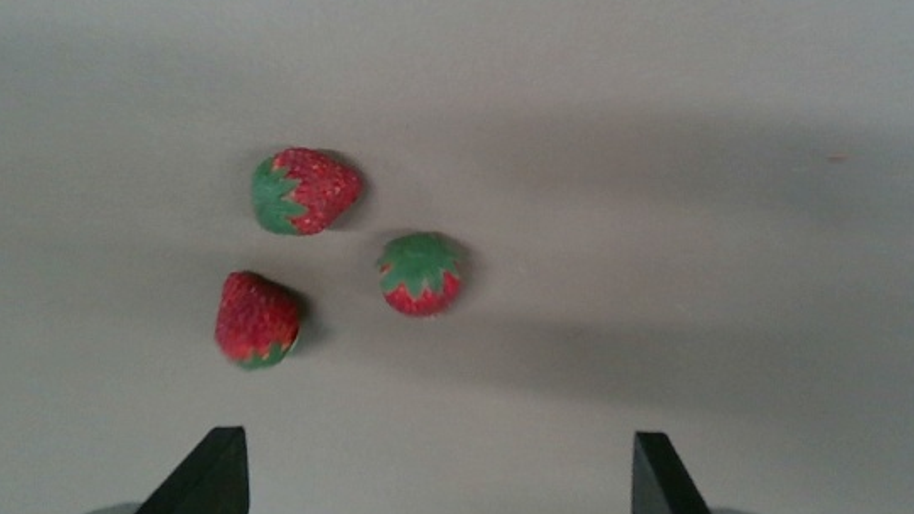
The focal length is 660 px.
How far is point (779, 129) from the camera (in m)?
0.236
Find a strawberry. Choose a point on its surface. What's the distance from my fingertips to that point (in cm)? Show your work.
Where the fingertips would meet: pixel (446, 445), depth: about 16.4 cm
Strawberry: pixel (303, 188), depth: about 22.8 cm
Ahead = object depth - fingertip depth = 22.8 - 16.4 = 6.4 cm
Right of the fingertips: about -5.4 cm
Down from the fingertips: about -6.6 cm
Distance = sqrt(ahead^2 + right^2 + down^2) = sqrt(6.4^2 + (-5.4)^2 + (-6.6)^2) = 10.7 cm
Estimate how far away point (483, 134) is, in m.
0.245
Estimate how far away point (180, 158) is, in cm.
25.5
